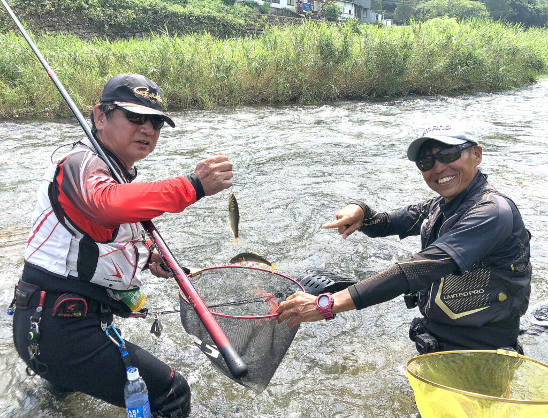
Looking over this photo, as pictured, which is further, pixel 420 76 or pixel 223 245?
pixel 420 76

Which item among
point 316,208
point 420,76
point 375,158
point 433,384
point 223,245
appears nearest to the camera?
point 433,384

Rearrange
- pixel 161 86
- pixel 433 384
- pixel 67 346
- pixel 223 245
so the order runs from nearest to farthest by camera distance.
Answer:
pixel 433 384
pixel 67 346
pixel 223 245
pixel 161 86

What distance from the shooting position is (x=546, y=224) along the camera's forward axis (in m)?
6.46

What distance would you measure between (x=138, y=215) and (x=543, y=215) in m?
6.55

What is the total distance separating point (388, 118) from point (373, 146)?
3.19 m

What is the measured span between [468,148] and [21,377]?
3761 mm

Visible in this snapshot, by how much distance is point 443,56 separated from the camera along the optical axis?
56.0 ft

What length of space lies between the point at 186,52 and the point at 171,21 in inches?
1308

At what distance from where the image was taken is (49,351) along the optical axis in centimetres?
257

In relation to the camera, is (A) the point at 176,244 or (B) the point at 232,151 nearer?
(A) the point at 176,244

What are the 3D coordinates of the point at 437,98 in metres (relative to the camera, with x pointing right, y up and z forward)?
(6.12, 4.14, 16.55)

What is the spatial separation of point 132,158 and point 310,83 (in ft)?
43.6

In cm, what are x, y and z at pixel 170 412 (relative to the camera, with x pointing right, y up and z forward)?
(-68, -133, 290)

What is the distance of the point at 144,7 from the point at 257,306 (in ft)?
144

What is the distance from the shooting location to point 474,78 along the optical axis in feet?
58.3

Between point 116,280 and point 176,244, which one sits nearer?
point 116,280

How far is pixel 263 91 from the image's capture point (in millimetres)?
15242

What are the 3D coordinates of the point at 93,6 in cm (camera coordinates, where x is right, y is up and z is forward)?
(-1501, 1679, 3672)

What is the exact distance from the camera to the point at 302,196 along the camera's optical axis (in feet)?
25.5

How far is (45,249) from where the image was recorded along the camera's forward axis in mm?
2594

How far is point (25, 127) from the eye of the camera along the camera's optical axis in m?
11.5

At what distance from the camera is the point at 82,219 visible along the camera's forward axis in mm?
2553
